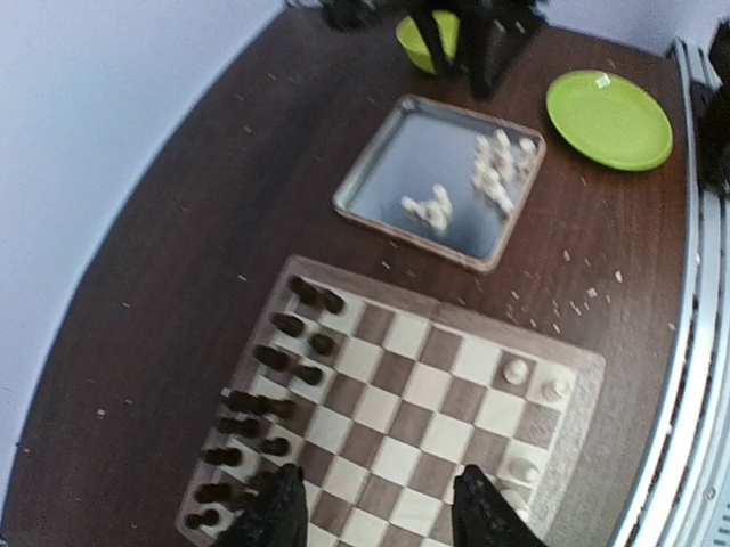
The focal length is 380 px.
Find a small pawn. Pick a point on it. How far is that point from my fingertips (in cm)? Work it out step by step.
Where the fingertips would meet: at (379, 483), depth ≈ 9.3 cm
Small pawn: at (310, 375), depth ≈ 29.2 cm
Forward = object depth − fingertip depth = 29.2 − 9.3 = 19.9 cm
Right of the fingertips ≈ -5.2 cm
Down from the fingertips ≈ 1.8 cm
Distance = √(forward² + right² + down²) = √(19.9² + (-5.2)² + 1.8²) = 20.6 cm
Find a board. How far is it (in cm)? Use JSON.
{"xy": [414, 401], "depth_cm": 27.9}
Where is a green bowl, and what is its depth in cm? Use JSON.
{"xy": [408, 37], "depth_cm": 42.4}
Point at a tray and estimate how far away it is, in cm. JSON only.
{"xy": [422, 147], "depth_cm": 39.6}
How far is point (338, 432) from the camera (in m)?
0.282
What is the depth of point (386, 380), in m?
0.290
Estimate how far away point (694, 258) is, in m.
0.284
